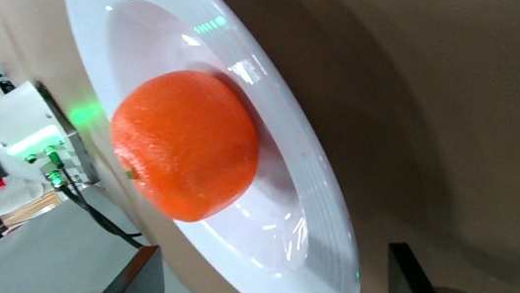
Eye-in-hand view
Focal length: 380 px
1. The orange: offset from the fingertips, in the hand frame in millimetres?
left by 40 mm, up by 49 mm and forward by 8 mm
